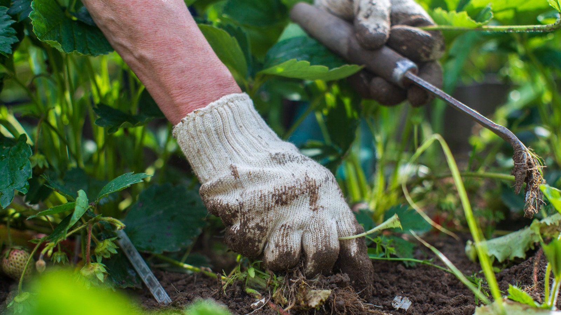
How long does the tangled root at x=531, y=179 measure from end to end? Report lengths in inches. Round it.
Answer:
My estimate is 2 in.
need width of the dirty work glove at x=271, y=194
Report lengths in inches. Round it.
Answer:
4 in or so.
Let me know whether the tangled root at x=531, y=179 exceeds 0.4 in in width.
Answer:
Yes.
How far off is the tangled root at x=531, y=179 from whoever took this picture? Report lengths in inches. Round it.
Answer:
About 14 in.
